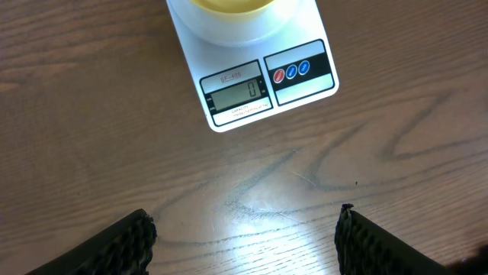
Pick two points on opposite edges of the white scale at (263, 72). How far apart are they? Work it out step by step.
Actual size ≈ 15.0 cm
Edge pixels: (189, 68), (322, 23)
Size in pixels = √((322 - 189)² + (68 - 23)²) = 140 px
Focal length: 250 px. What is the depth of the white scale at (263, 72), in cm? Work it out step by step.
Distance = focal length · actual size / size in pixels = 250 · 15.0 / 140 = 26.8 cm
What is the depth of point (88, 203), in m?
0.29
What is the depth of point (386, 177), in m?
0.29
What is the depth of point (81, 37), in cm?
28.4
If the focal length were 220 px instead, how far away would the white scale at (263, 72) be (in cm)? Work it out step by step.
Distance = focal length · actual size / size in pixels = 220 · 15.0 / 140 = 23.6 cm
